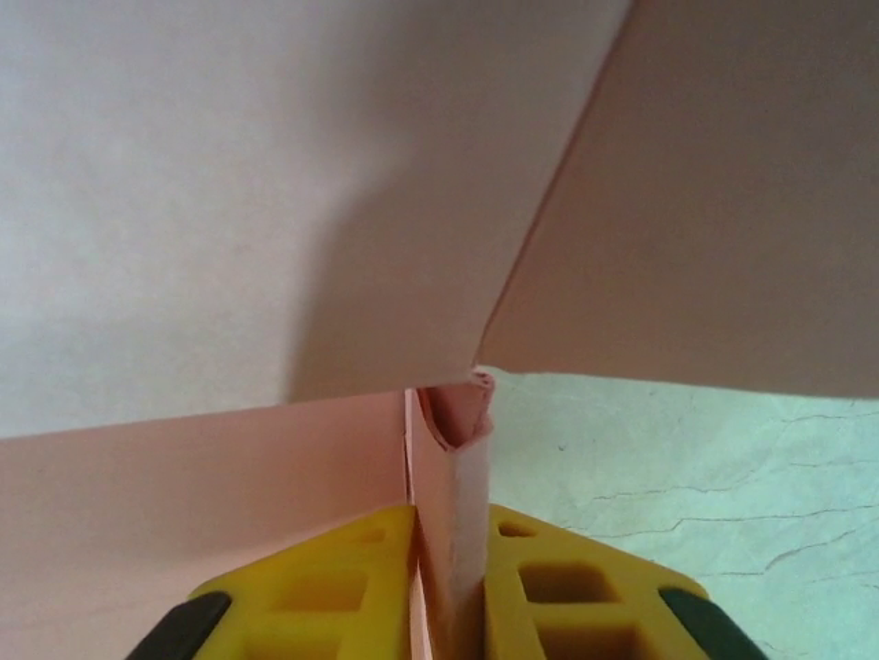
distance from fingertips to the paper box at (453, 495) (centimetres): 2.8
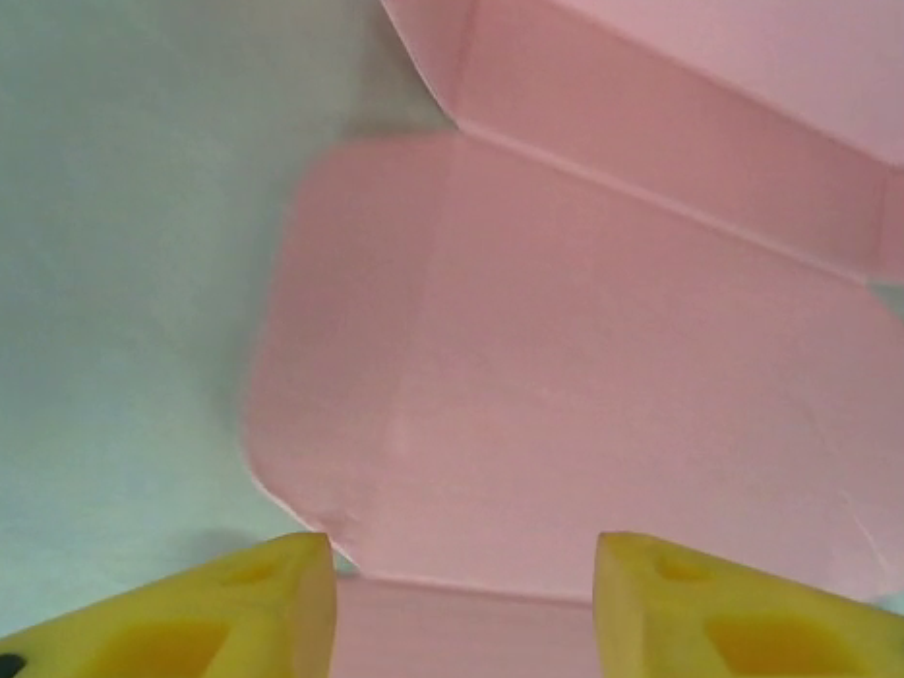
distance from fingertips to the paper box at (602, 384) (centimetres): 10.3
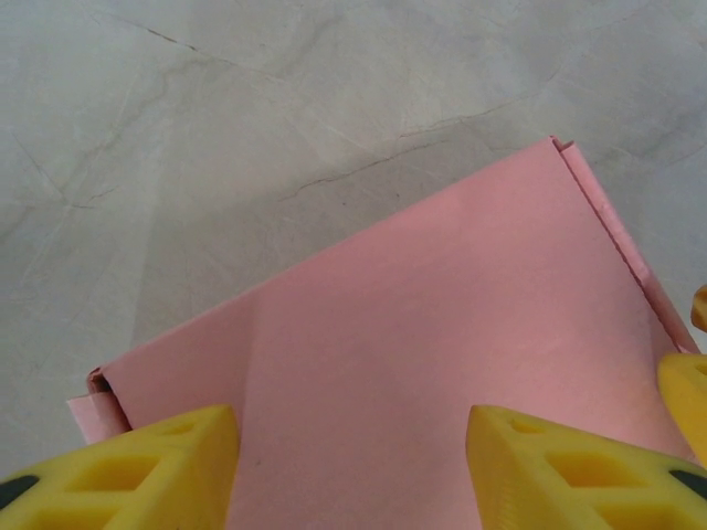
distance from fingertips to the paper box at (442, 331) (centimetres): 3.6
